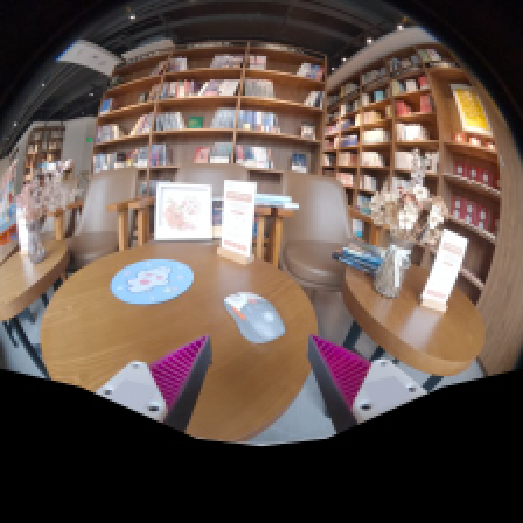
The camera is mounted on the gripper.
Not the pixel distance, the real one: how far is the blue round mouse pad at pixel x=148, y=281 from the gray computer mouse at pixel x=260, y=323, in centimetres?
28
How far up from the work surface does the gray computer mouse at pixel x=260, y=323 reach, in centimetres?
4
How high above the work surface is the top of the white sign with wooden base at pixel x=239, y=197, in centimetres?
20
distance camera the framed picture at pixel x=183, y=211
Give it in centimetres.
95
